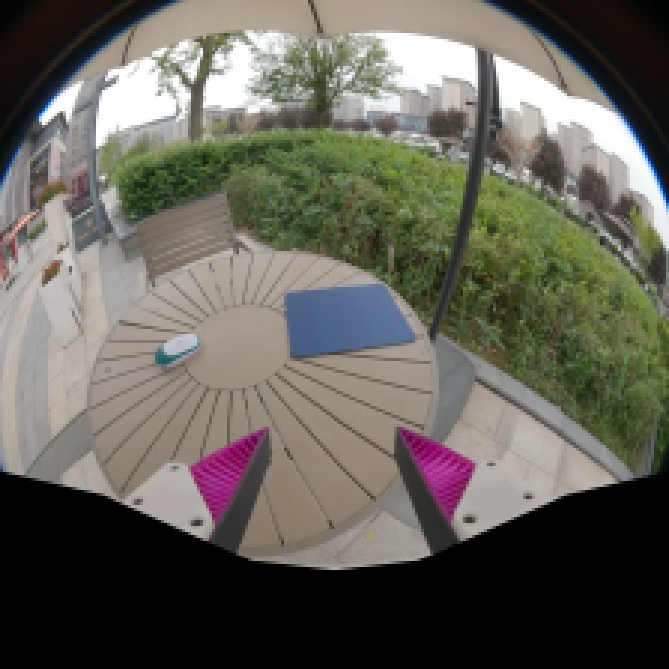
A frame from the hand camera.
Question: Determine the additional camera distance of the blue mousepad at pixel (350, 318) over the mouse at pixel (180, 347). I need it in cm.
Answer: ~11.5cm

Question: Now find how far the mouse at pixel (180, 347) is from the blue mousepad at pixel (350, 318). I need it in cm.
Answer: ~35.8cm

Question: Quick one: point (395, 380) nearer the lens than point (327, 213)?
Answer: yes

